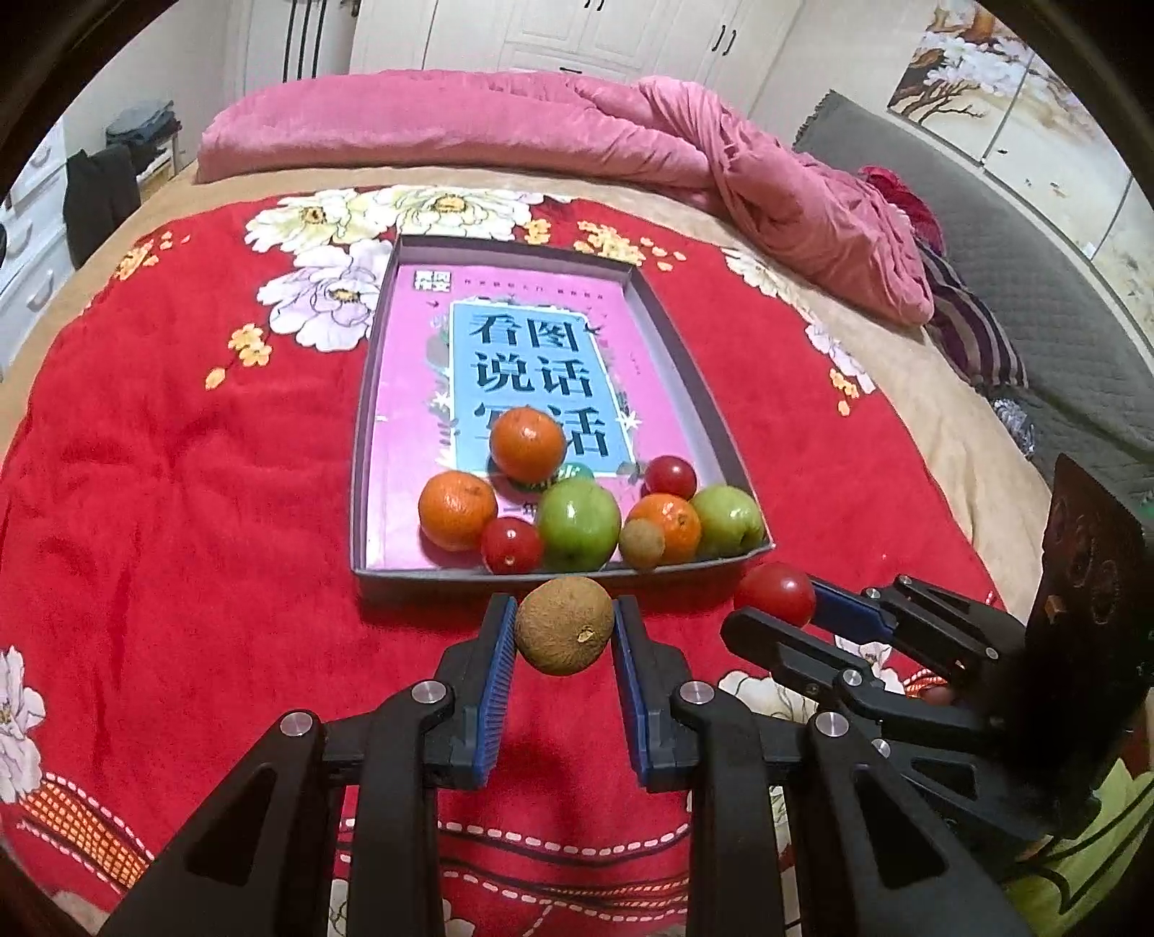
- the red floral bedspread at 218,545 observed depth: 17.7 centimetres
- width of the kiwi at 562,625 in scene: 2.7 centimetres
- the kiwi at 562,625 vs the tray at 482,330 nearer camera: The kiwi
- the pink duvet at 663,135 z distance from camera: 63.0 centimetres
